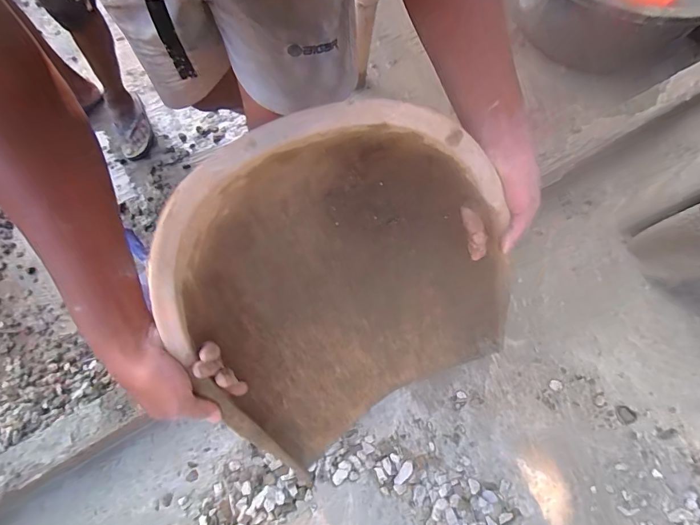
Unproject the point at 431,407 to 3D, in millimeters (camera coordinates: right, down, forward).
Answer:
(155, 279, 737)

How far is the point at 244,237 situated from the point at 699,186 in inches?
31.41

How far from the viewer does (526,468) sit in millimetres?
691

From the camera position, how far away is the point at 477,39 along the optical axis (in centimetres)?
40.7

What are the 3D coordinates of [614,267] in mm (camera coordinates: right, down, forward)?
(553, 13, 840)

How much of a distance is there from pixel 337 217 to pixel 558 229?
58.2cm

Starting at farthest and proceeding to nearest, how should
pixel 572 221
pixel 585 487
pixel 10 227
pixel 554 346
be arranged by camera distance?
1. pixel 10 227
2. pixel 572 221
3. pixel 554 346
4. pixel 585 487

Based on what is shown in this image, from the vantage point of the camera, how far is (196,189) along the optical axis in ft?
1.138

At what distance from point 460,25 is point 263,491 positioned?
2.490 ft

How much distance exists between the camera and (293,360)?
53.4cm

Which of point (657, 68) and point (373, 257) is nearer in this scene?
point (373, 257)

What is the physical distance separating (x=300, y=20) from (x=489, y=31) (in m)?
0.228

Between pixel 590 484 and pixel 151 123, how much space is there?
1.510 m

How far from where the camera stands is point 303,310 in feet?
1.773

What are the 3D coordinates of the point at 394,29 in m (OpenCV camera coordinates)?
(0.156, -0.820, 1.425)

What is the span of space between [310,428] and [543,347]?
505 millimetres

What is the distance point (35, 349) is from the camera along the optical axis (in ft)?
3.418

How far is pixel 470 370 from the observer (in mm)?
764

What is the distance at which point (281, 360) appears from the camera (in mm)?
525

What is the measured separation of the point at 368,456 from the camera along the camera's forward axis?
70.6 centimetres

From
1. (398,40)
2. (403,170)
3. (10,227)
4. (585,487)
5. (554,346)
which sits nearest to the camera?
(403,170)

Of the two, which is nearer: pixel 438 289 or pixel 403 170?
pixel 403 170

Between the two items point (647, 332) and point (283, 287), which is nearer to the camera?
point (283, 287)
